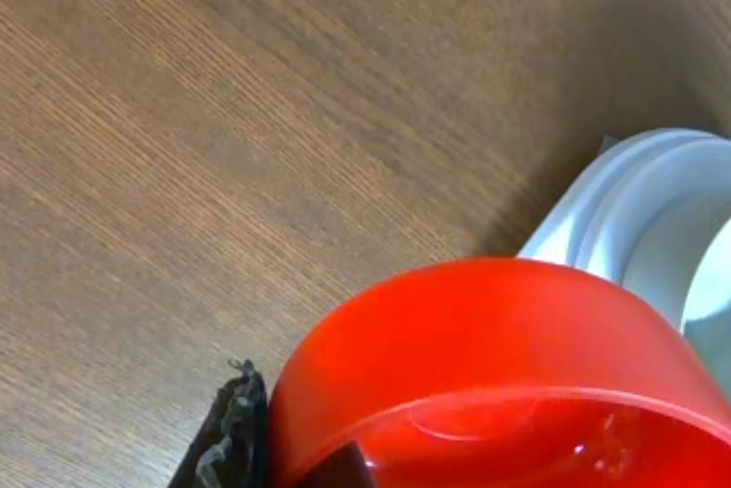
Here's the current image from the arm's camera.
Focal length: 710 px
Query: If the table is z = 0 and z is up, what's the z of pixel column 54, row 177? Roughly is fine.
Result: 0 cm
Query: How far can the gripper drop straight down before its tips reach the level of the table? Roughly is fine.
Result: 21 cm
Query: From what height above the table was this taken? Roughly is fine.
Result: 29 cm
